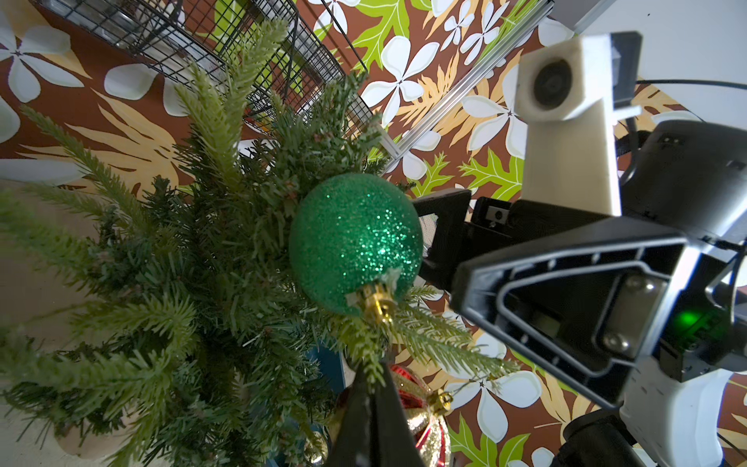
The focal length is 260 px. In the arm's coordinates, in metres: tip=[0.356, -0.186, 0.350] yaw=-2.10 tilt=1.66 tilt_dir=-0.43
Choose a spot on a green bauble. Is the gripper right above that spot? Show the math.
Green bauble: pixel (356, 234)
Spot straight below the gripper: (372, 378)
Error right in the picture ≈ -0.038 m
Error up in the picture ≈ 0.019 m
Picture right, in the arm's axes = (cos(yaw), sin(yaw)) = (cos(-2.10), sin(-2.10)) = (-0.505, -0.863)
Picture up, in the arm's axes = (-sin(yaw), cos(yaw)) = (0.863, -0.505)
Move = error right · picture right + error up · picture up = -0.038 · (-0.505, -0.863) + 0.019 · (0.863, -0.505) = (0.036, 0.023) m
Target = tip + move = (0.356, -0.186) + (0.036, 0.023) = (0.392, -0.163) m
Length of the move = √(0.036² + 0.023²) = 0.043 m
Lined up (within 0.02 m)? 0.043 ≥ 0.02, so no
